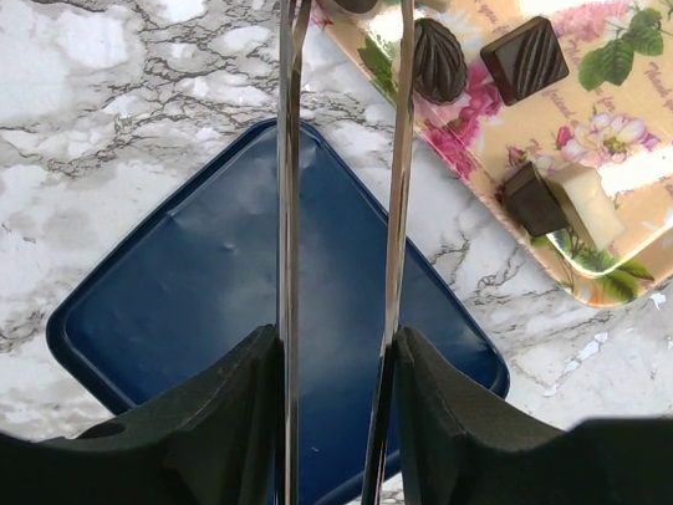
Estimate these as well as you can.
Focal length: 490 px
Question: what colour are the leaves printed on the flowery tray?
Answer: green

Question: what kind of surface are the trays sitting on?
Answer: a white and grey marble-look surface

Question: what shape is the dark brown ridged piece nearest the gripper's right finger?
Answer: oval, like a shell

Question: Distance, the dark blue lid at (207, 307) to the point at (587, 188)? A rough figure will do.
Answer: About 190 mm.

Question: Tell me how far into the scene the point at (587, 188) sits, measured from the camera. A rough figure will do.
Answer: The point at (587, 188) sits about 198 mm away.

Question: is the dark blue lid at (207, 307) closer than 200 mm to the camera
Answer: no

